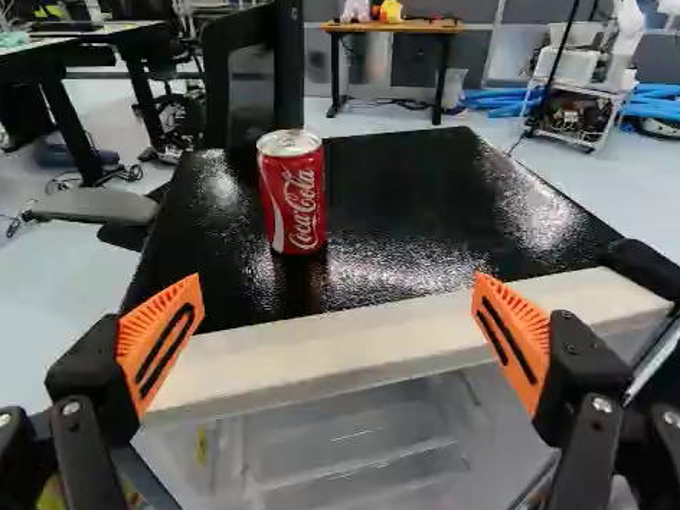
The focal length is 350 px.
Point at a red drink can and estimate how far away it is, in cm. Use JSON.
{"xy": [293, 193], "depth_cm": 28.6}
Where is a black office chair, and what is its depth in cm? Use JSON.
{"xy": [255, 62], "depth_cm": 67.1}
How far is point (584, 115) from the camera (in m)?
2.270
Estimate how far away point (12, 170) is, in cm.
221.5
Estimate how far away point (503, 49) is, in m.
2.902
